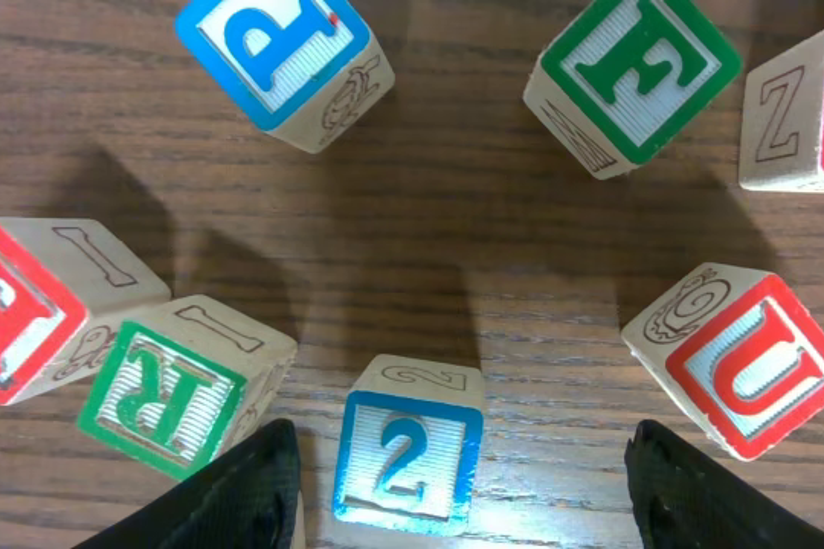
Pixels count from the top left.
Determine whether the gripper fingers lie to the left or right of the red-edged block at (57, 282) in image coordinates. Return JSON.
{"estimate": "right"}
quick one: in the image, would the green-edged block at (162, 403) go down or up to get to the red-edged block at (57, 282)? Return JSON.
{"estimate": "up"}
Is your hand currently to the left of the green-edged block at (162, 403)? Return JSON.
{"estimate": false}
